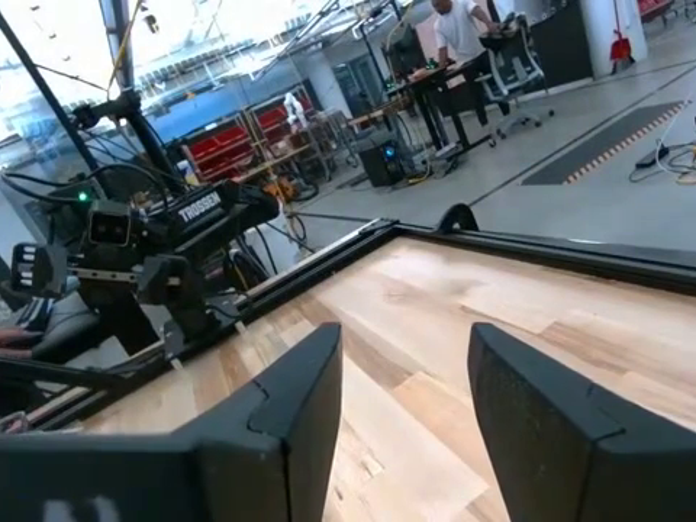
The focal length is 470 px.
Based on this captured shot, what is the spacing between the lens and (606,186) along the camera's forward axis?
2.67 m

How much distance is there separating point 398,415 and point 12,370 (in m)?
0.57

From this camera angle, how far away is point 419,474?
30.7cm

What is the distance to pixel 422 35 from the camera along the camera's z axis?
4.65m

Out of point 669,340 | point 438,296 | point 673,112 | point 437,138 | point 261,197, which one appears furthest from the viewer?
point 437,138

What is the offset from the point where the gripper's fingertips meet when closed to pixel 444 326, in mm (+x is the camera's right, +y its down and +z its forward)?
(81, 46, 348)

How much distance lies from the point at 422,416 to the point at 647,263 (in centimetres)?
23.6

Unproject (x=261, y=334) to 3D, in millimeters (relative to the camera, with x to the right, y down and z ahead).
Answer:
(-117, 100, 644)

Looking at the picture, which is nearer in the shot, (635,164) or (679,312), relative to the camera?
(679,312)

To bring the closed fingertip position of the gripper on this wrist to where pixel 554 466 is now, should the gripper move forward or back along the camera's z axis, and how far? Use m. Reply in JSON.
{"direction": "back", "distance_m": 0.043}

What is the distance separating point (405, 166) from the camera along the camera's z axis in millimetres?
4983

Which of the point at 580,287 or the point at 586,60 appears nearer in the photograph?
the point at 580,287

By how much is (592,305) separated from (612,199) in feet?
7.98

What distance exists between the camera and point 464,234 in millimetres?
641

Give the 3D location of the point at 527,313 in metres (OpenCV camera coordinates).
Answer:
(0.163, 0.048, 0.421)

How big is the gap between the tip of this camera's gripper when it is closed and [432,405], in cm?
27.5

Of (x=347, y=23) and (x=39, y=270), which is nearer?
(x=39, y=270)

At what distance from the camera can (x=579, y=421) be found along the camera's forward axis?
61 millimetres

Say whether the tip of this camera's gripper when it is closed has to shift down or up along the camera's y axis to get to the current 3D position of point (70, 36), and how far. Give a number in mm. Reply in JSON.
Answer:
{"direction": "up", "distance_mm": 1952}

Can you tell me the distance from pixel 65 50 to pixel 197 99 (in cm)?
120.1

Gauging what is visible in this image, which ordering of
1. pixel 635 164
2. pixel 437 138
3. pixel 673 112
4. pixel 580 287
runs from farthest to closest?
pixel 437 138 → pixel 673 112 → pixel 635 164 → pixel 580 287

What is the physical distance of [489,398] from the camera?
89 millimetres

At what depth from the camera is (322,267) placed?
764 millimetres

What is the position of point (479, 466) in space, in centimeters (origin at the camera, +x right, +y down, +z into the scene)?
(8.3, 13.0, 29.2)

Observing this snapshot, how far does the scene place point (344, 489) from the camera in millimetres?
321

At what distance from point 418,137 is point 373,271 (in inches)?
188.01

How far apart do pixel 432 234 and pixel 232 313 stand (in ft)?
1.07
